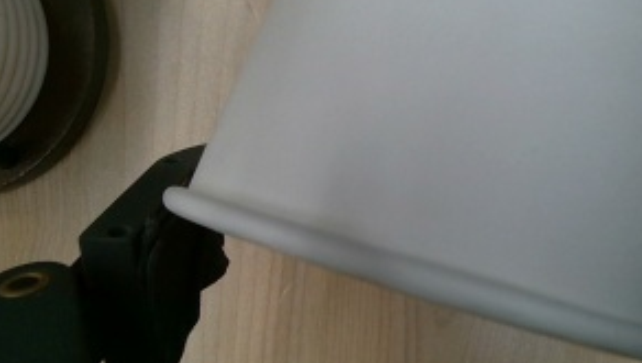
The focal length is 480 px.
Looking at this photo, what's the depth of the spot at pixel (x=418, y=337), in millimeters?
170
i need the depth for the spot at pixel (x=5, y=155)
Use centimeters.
15.0
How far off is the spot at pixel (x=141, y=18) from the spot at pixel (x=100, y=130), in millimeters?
41
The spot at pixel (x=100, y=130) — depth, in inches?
6.5
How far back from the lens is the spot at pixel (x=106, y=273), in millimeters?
69
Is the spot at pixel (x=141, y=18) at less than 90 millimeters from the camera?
No
